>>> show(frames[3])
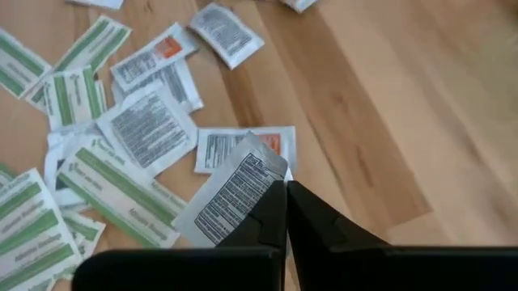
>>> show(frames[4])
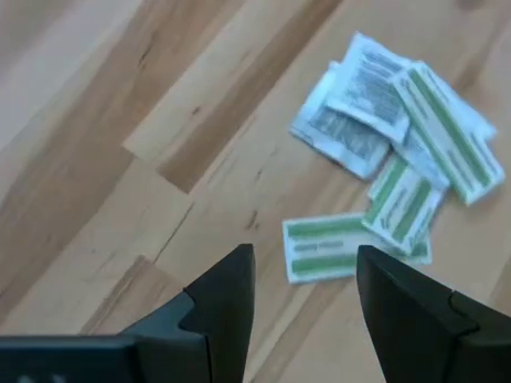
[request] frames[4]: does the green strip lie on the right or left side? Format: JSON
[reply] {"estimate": "right"}
